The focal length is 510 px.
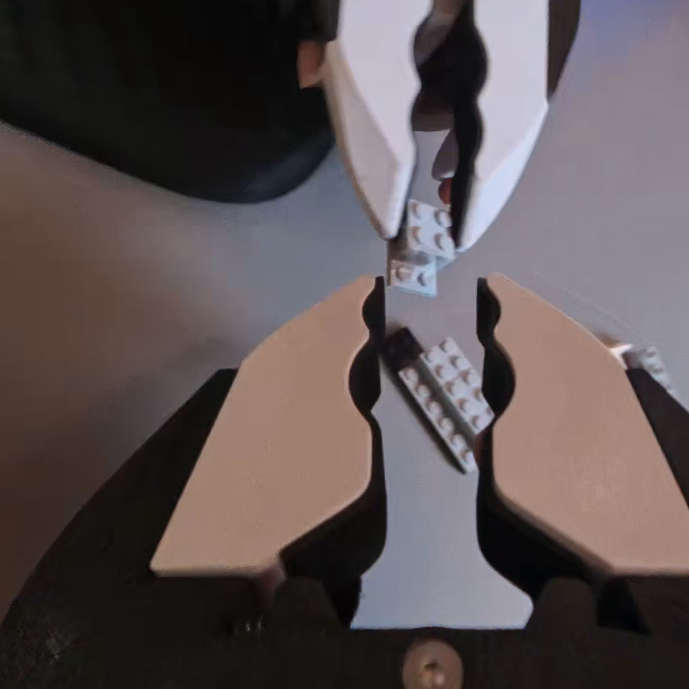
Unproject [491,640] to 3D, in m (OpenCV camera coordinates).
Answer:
(0.015, 0.030, 0.052)

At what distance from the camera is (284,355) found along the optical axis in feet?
0.333

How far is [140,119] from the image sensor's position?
0.228 metres

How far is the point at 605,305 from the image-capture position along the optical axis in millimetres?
236

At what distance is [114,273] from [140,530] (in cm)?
17.1

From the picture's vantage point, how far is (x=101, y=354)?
0.693 feet

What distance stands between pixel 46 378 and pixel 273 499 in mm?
163

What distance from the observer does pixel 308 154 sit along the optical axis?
0.781 ft

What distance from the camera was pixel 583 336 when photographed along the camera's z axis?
96mm

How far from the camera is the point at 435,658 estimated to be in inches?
2.08

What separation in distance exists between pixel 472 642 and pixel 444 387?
152 mm

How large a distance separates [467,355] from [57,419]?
6.12 inches

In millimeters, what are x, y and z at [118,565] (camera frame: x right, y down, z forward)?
(-26, 27, 70)

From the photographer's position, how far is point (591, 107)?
288 millimetres

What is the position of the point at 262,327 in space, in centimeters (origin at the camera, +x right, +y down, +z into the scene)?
(-3.1, -0.8, 21.9)

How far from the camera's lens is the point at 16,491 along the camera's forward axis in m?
0.193
